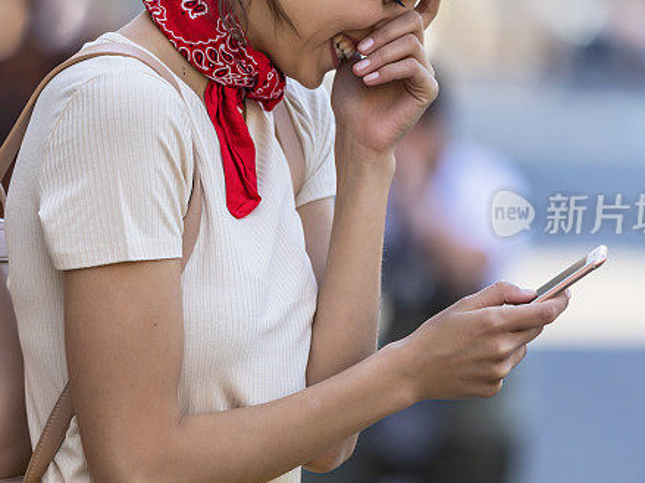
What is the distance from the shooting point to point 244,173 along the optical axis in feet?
11.0

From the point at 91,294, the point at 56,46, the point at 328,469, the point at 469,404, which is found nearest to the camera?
the point at 91,294

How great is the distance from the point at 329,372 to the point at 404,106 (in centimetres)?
35

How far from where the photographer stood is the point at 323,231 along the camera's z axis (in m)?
3.89

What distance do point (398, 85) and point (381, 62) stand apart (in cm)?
16

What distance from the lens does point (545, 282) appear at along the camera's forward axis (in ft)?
11.4

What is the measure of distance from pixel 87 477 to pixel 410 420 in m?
4.54

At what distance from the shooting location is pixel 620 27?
29891 mm

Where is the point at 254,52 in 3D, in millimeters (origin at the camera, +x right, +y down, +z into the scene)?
(-80, -226, 3448)

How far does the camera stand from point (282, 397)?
131 inches

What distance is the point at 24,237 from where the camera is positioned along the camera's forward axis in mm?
3288

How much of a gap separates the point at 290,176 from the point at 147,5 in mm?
317

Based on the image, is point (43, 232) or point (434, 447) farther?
point (434, 447)

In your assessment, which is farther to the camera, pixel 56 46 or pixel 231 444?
pixel 56 46

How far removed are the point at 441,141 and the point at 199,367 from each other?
15.9 ft

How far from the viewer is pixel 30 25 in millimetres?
11656

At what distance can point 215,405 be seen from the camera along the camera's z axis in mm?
3287

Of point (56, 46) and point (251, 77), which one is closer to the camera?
point (251, 77)

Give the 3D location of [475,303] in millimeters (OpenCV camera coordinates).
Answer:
(172, 70, 3272)

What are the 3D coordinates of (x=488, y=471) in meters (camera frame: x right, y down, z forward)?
(0.45, 0.63, 7.90)

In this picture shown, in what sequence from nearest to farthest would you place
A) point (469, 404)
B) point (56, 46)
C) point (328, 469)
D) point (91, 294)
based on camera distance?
point (91, 294) < point (328, 469) < point (469, 404) < point (56, 46)

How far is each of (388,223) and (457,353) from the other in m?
4.62

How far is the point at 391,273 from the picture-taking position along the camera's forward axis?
796 cm
